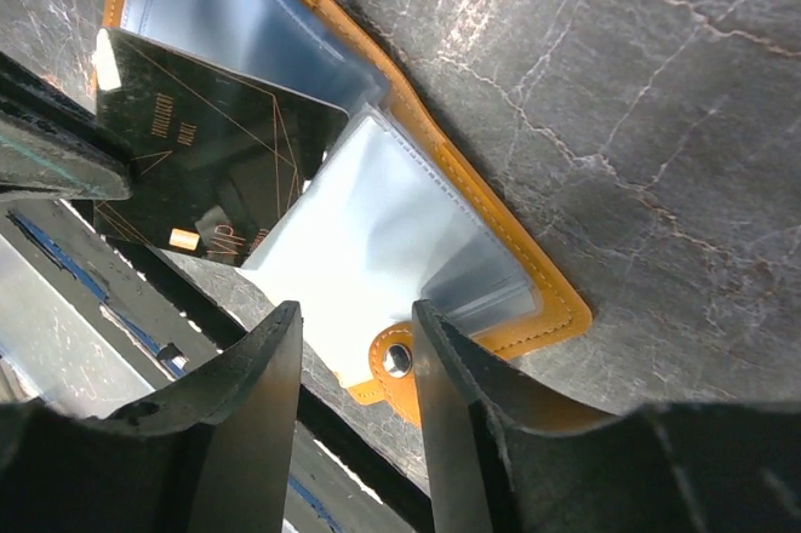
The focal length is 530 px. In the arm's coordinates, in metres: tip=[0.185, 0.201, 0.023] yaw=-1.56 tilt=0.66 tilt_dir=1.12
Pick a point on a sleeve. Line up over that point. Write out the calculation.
Sleeve: pixel (384, 223)
Going straight down, the gripper lands at: (377, 292)
Gap right in the image: about 0.003 m
Gap up in the image: about 0.026 m
Image right, in the arm's axes = (cos(yaw), sin(yaw)) = (cos(-1.56), sin(-1.56)) = (0.011, -1.000)
Image up, in the arm's axes = (-sin(yaw), cos(yaw)) = (1.000, 0.011)
Move = gap right * image right + gap up * image up = 0.003 * (0.011, -1.000) + 0.026 * (1.000, 0.011) = (0.026, -0.003) m
New position = tip + move = (0.185, 0.201) + (0.026, -0.003) = (0.211, 0.198) m
Length of the move = sqrt(0.026^2 + (-0.003)^2) = 0.026 m
Lined up to begin with (within 0.02 m)? 0.026 >= 0.02, so no
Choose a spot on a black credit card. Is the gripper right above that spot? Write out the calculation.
Black credit card: pixel (215, 158)
Going straight down, the gripper lands at: (377, 292)
Gap right in the image: about -0.039 m
Gap up in the image: about 0.041 m
Image right, in the arm's axes = (cos(yaw), sin(yaw)) = (cos(-1.56), sin(-1.56)) = (0.011, -1.000)
Image up, in the arm's axes = (-sin(yaw), cos(yaw)) = (1.000, 0.011)
Move = gap right * image right + gap up * image up = -0.039 * (0.011, -1.000) + 0.041 * (1.000, 0.011) = (0.041, 0.039) m
New position = tip + move = (0.185, 0.201) + (0.041, 0.039) = (0.226, 0.240) m
Length of the move = sqrt(0.041^2 + 0.039^2) = 0.057 m
Lined up (within 0.02 m)? 0.057 >= 0.02, so no
